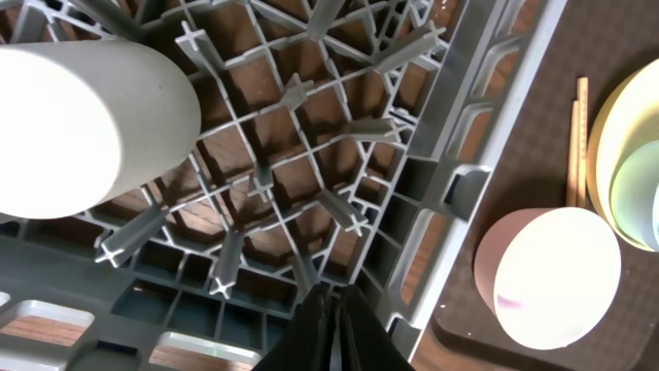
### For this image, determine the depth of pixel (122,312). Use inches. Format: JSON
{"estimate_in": 7.8}

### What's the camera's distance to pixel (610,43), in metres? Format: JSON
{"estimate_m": 0.296}

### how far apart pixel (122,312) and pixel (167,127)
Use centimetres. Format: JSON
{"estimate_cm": 12.3}

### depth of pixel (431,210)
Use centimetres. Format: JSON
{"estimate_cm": 20.6}

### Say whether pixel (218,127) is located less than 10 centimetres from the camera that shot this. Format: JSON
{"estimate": false}

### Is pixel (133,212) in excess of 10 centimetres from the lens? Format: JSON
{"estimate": true}

